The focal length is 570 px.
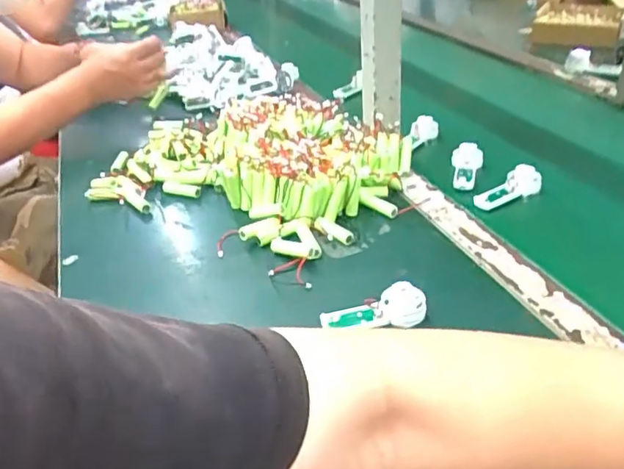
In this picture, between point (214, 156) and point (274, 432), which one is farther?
point (214, 156)

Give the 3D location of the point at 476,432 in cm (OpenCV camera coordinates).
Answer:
(8.0, 9.7, 27.8)

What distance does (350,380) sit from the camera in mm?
271

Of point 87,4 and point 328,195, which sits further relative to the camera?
point 87,4

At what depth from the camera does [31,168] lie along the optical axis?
1051 millimetres

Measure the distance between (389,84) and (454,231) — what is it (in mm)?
231

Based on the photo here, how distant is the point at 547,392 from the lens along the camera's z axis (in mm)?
271

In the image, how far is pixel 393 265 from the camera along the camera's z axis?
58.1cm

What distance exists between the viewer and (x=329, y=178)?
64.6 cm

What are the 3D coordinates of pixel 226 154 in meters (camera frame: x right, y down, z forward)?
(-0.116, -0.109, 0.771)

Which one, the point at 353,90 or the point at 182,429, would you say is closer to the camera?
the point at 182,429

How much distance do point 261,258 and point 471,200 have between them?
0.269m

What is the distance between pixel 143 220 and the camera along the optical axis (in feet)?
2.263

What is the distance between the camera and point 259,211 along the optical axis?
0.643 meters

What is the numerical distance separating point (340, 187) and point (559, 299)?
25.2cm

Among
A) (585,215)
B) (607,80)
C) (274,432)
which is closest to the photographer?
(274,432)

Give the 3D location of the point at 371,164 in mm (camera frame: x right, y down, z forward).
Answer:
(71, -85, 686)

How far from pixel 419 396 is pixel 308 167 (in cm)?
41.0

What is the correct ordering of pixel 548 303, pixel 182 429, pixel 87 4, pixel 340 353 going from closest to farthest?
pixel 182 429 → pixel 340 353 → pixel 548 303 → pixel 87 4

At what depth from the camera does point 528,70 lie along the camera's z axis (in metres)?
1.136

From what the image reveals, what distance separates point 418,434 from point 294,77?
0.897 meters

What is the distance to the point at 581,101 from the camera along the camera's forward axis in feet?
3.531

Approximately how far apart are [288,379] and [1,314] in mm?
113
